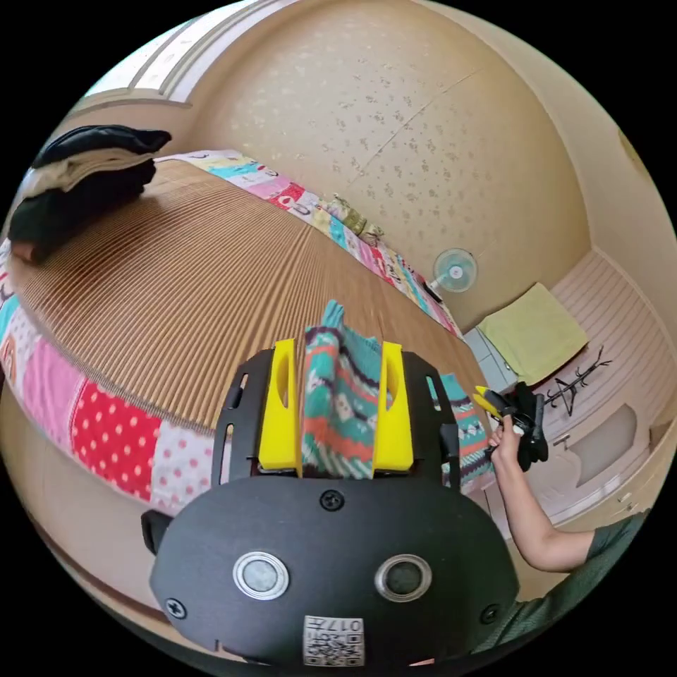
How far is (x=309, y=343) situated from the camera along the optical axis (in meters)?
0.375

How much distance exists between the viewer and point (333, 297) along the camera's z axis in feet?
1.835
